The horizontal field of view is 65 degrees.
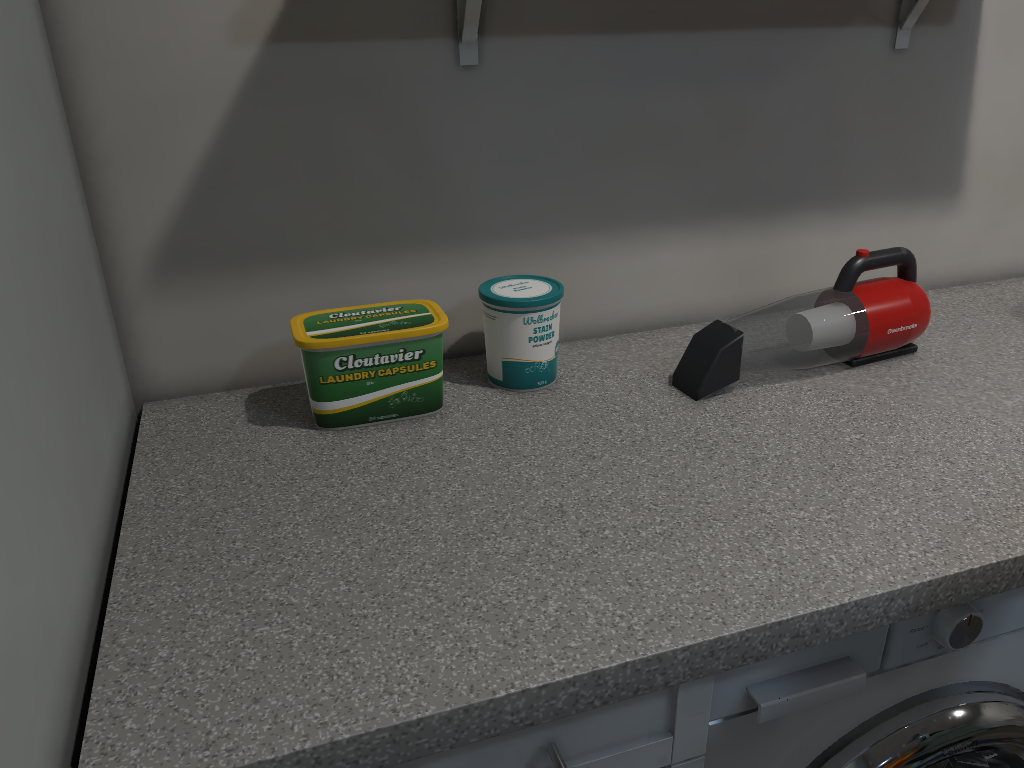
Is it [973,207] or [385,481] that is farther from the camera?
[973,207]

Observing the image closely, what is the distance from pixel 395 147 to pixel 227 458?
0.433 metres

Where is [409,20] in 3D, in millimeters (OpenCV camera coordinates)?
(-122, -434, 965)

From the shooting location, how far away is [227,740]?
0.553 m

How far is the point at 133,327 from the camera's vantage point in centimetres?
100.2

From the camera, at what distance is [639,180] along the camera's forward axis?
3.749ft

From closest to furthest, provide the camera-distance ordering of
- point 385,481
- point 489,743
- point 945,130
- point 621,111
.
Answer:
point 489,743
point 385,481
point 621,111
point 945,130

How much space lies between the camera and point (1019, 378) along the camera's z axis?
1.063 m

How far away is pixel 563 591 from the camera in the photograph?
2.261 ft

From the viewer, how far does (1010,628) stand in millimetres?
886

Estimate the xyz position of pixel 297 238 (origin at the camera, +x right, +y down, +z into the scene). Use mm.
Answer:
(-271, -184, 1023)

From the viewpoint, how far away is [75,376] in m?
0.749

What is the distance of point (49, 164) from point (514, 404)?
56.1 cm

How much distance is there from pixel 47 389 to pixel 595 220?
73.7 centimetres

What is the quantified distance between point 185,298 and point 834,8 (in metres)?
0.965

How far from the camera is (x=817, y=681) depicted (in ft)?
2.562

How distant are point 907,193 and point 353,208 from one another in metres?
0.886

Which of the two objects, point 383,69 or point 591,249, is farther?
point 591,249

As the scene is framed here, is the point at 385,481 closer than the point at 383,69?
Yes

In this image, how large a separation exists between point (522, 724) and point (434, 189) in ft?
2.255

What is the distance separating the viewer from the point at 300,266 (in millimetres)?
1038

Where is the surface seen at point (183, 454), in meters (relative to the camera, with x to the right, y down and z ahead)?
(-0.372, 0.080, 0.916)

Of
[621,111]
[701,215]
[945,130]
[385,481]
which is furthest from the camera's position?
[945,130]
